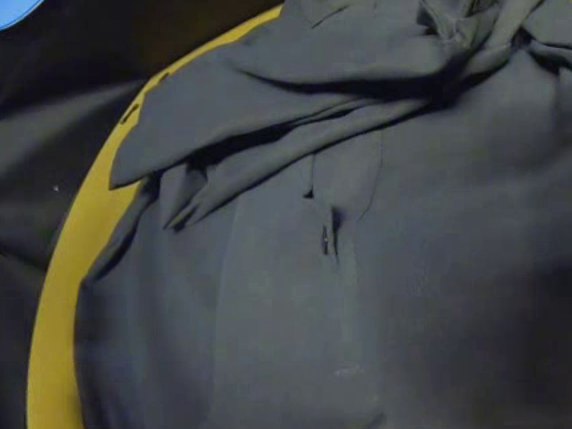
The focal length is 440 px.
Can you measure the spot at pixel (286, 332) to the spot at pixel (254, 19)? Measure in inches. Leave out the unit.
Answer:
23.3
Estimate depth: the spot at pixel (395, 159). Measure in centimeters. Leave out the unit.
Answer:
21.4
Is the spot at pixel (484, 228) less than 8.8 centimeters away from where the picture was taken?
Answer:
no
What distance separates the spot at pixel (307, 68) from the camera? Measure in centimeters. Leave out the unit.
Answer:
25.5
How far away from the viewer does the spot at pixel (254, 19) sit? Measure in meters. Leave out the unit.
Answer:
0.622
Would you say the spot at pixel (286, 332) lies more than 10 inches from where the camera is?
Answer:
no
